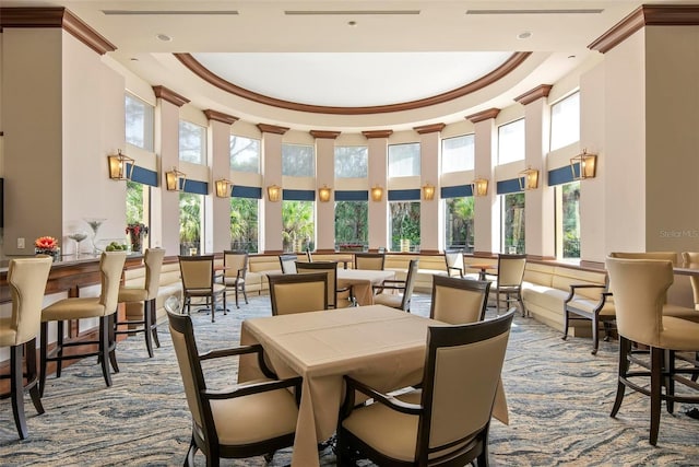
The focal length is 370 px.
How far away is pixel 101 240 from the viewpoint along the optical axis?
513 centimetres

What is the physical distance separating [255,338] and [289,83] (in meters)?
6.72

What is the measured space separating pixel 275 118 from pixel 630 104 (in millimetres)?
6913

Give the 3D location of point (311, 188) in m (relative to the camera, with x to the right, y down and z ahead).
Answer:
(-1.00, -1.19, 9.94)

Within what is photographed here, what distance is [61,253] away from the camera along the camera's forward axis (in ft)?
14.2

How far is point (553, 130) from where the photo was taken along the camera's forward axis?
7105 mm

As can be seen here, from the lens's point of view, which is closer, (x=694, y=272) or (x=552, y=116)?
(x=694, y=272)

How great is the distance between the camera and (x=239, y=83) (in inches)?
314

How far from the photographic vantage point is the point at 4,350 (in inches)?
128

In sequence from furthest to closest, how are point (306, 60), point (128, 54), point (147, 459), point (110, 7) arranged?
point (306, 60) → point (128, 54) → point (110, 7) → point (147, 459)

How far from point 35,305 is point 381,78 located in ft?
22.3

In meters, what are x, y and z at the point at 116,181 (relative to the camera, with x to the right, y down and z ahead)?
(-3.56, -0.80, 5.71)

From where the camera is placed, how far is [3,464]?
227cm

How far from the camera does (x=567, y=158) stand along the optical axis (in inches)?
259

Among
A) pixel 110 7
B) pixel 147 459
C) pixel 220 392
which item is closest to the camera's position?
pixel 220 392

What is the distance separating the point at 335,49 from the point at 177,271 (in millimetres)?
4966

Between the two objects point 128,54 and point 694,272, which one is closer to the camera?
point 694,272

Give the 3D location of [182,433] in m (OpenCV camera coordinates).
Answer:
(-1.17, 1.40, 2.62)

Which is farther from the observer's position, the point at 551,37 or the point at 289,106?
the point at 289,106

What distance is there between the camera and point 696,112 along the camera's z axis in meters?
4.41

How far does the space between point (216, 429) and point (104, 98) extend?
5731mm

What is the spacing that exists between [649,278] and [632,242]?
2585 millimetres

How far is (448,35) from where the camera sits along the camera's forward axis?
16.1 ft
